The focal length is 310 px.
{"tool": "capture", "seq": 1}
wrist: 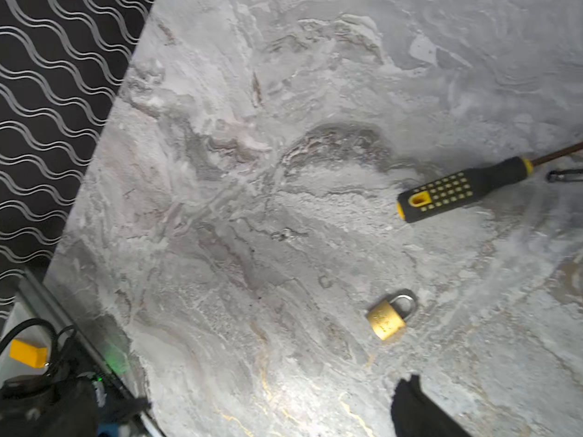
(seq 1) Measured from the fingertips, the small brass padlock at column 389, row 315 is 21.8 cm away.
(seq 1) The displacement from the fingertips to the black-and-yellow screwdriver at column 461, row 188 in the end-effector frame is 17.4 cm right, 0.1 cm up and 16.8 cm forward.
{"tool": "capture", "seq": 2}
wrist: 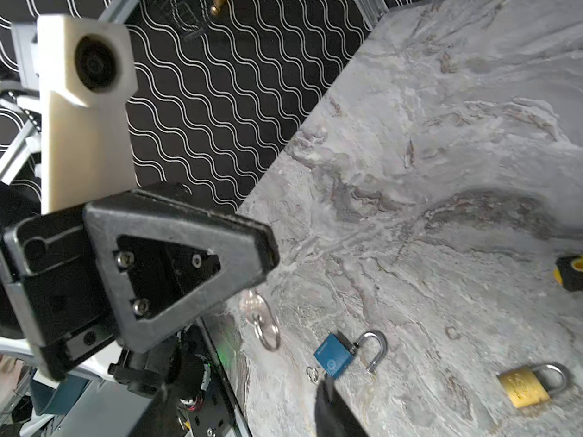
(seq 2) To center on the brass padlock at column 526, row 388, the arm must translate right.
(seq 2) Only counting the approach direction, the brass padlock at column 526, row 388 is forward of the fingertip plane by 10.0 cm.
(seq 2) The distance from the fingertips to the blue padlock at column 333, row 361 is 29.9 cm.
